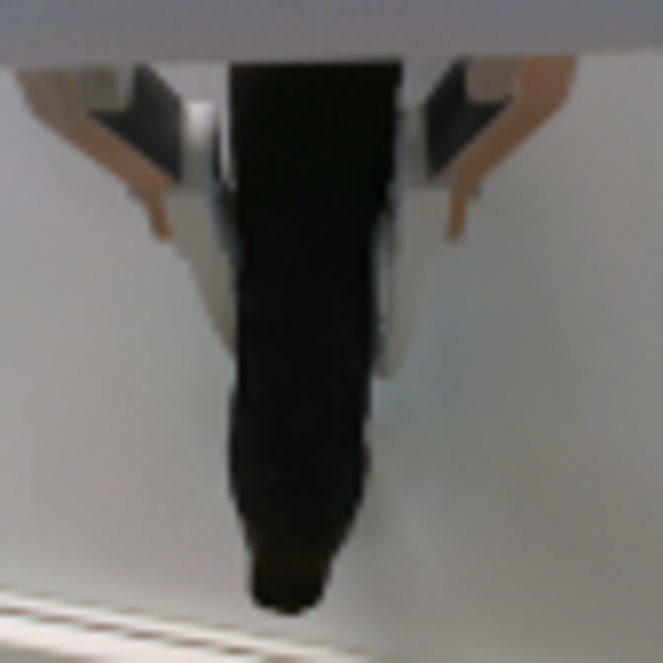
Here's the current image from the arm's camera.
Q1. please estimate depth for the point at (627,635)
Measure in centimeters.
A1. Seen from the camera, the point at (627,635) lies at a depth of 29.0 centimeters.

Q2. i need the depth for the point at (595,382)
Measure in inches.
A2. In camera coordinates, the point at (595,382) has a depth of 9.8 inches.

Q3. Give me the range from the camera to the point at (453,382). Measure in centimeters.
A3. The point at (453,382) is at a depth of 25.0 centimeters.

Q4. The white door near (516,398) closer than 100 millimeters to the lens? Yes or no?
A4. no

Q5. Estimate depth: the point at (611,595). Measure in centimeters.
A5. The depth of the point at (611,595) is 28.3 centimeters.

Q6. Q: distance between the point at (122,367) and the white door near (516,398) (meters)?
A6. The point at (122,367) and the white door near (516,398) sit about 0.120 meters from each other.

